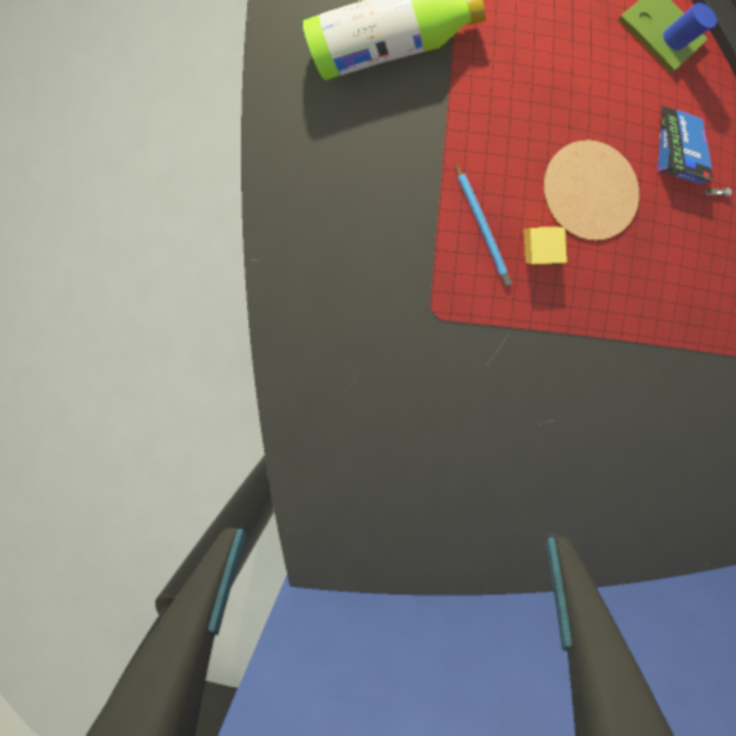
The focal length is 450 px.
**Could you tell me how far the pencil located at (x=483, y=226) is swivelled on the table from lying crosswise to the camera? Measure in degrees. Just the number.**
64

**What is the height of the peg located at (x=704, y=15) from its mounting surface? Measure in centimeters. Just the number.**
6.4

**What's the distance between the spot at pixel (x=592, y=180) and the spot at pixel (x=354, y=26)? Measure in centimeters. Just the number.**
24.8

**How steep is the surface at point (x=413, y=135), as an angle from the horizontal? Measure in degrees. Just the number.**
0

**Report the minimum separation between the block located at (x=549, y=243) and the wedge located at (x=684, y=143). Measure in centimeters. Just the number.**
12.4

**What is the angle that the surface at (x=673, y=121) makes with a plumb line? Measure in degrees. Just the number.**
68

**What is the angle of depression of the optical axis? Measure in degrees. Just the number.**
72

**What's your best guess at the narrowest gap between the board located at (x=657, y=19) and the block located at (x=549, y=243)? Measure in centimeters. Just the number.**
21.5

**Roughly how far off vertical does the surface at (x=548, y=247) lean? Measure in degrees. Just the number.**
90

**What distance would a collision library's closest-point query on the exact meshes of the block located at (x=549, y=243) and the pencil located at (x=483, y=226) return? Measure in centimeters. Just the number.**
2.0

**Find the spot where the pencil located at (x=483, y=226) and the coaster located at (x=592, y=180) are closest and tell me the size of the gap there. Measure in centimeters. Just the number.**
6.0

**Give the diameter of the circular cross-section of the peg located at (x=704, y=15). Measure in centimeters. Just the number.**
2.5

